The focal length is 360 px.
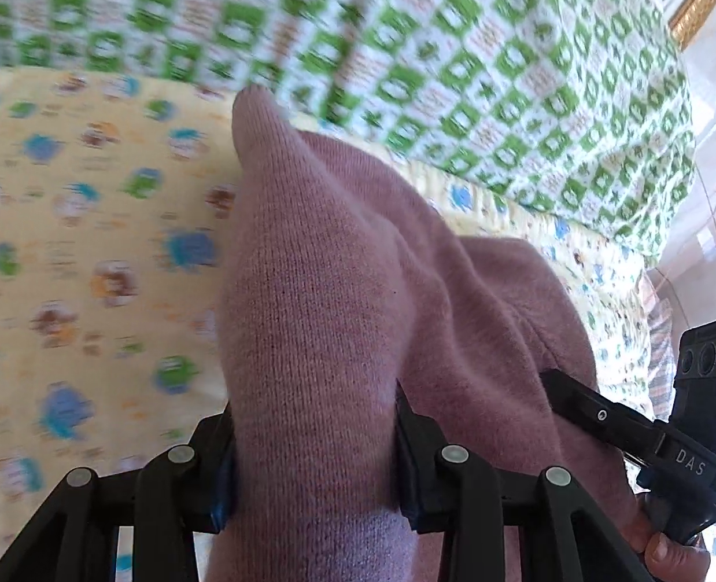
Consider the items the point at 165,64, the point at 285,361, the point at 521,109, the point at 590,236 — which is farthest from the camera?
the point at 590,236

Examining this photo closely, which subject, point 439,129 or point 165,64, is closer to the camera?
point 165,64

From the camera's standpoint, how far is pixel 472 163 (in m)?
0.37

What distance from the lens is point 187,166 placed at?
23.2 cm

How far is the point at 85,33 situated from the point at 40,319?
240 millimetres

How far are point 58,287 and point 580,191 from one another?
582 mm

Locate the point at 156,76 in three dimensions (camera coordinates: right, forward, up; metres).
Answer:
(-0.172, 0.236, 0.192)

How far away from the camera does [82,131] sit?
194 millimetres

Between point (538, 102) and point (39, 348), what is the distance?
47.2 centimetres

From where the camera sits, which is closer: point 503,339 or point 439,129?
point 503,339

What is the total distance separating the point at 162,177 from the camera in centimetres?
21.8

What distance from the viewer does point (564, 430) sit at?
0.19 m

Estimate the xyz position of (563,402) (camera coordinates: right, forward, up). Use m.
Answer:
(0.133, 0.192, -0.070)

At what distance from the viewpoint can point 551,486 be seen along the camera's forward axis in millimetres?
62

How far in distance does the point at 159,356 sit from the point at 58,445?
0.280 ft

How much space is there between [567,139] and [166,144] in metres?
0.42

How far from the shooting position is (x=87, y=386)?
0.502 feet

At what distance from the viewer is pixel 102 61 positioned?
20.3 cm

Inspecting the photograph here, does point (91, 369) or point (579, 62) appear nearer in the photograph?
point (91, 369)

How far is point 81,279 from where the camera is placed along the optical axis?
173 mm

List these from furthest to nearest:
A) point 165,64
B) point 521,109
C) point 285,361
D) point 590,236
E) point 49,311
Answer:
point 590,236 > point 521,109 > point 165,64 > point 49,311 > point 285,361

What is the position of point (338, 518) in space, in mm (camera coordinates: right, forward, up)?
(-3, 66, -49)

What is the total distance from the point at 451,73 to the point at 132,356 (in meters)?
0.34
